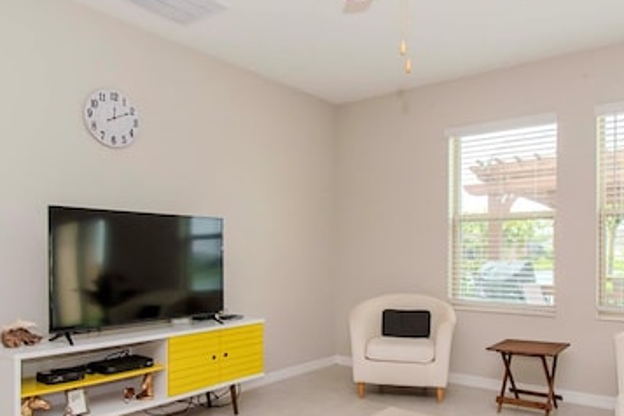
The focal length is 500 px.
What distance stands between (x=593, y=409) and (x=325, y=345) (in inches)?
106

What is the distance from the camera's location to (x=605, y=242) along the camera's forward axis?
3.96 metres

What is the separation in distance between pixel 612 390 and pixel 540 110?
241 centimetres

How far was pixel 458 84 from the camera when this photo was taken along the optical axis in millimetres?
4885

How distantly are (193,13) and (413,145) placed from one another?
245cm

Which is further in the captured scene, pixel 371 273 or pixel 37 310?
pixel 371 273

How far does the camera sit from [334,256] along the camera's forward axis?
18.7ft

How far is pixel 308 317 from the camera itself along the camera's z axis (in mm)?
5256

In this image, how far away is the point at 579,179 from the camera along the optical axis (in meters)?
4.09

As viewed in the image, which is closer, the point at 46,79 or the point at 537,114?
the point at 46,79

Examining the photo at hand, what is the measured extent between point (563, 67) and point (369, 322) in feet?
9.08

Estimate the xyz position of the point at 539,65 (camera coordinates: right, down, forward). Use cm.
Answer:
(199, -122, 441)

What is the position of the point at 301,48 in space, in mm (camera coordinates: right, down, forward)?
(-68, -1279, 4278)

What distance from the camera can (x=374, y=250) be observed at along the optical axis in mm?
5350

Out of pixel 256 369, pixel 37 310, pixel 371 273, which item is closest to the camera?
pixel 37 310

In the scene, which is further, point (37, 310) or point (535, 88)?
point (535, 88)

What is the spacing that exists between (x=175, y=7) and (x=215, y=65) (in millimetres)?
898

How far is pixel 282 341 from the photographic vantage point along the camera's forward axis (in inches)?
194

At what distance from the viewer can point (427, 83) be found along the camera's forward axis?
16.6 ft

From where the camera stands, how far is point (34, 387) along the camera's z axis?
2835mm

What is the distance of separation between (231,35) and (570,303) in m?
3.50

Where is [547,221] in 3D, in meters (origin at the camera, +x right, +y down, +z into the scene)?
(2.07, 0.12, 4.28)

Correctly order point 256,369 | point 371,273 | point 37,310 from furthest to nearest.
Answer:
1. point 371,273
2. point 256,369
3. point 37,310
